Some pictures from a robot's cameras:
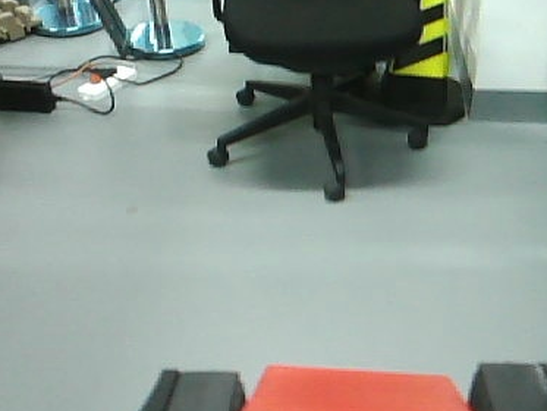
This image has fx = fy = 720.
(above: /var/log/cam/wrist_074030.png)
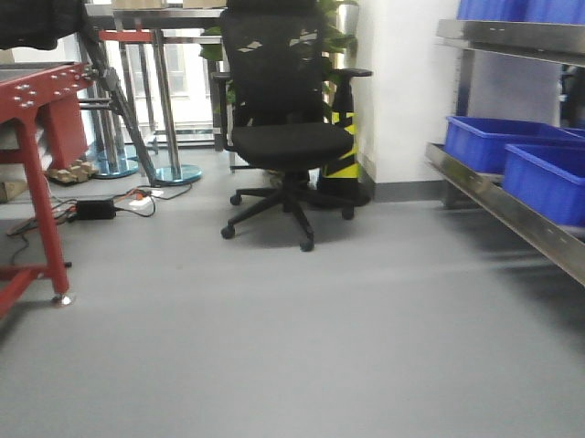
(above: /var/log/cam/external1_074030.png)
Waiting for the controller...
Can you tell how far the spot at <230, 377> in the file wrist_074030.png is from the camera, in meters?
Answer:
Roughly 0.11 m.
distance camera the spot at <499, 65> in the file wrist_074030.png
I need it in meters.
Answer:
Its depth is about 2.15 m.
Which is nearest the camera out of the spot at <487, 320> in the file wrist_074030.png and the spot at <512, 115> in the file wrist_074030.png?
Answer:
The spot at <487, 320> in the file wrist_074030.png, it seems.
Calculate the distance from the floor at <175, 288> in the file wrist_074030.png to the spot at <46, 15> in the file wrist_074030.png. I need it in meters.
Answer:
Roughly 1.75 m.
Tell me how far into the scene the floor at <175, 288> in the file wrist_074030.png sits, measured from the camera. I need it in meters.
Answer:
It's about 1.66 m away.
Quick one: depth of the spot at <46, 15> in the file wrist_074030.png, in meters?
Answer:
2.98 m or so.
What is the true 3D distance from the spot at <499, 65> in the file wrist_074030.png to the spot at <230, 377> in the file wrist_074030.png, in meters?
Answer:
approx 2.21 m
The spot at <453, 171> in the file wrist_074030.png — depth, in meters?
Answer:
2.01 m, roughly.
